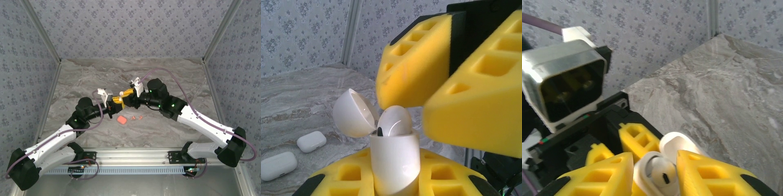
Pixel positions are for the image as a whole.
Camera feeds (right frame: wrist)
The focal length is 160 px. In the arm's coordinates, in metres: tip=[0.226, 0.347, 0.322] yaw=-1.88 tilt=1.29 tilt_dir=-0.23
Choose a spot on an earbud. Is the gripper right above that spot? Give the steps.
Earbud: pixel (662, 173)
Where the gripper would land: (658, 164)
Offset right in the image ~ 0.002 m
Offset up in the image ~ -0.006 m
Image right, in the arm's axes = (cos(yaw), sin(yaw)) = (cos(-1.88), sin(-1.88)) = (-0.304, -0.953)
Image up, in the arm's axes = (-sin(yaw), cos(yaw)) = (0.953, -0.304)
Move = offset right * image right + offset up * image up = 0.002 * (-0.304, -0.953) + (-0.006) * (0.953, -0.304) = (-0.006, 0.000) m
New position = tip + move = (0.226, 0.347) + (-0.006, 0.000) = (0.220, 0.347) m
Distance to move = sqrt((-0.006)**2 + 0.000**2) = 0.006 m
Lined up (within 0.02 m)? 0.006 < 0.02, so yes
